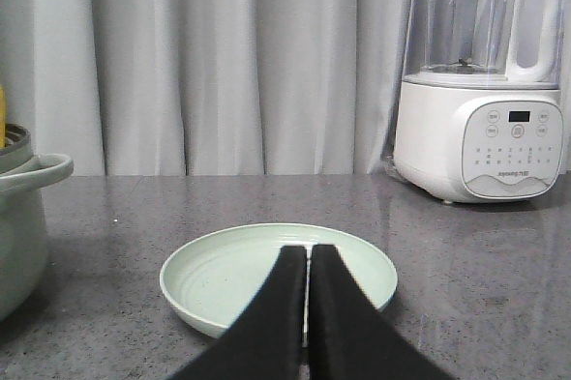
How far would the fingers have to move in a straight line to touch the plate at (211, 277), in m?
0.339m.
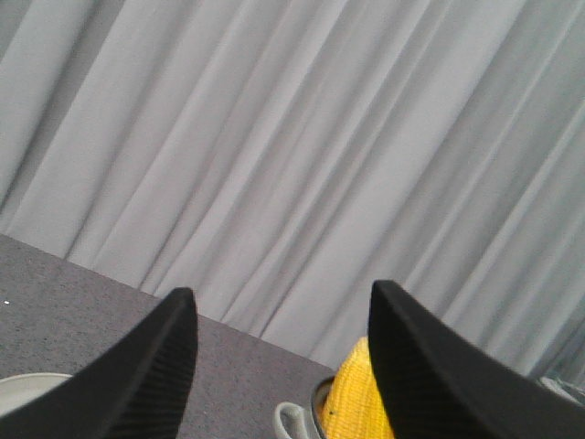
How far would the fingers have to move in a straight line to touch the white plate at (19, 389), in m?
0.430m.
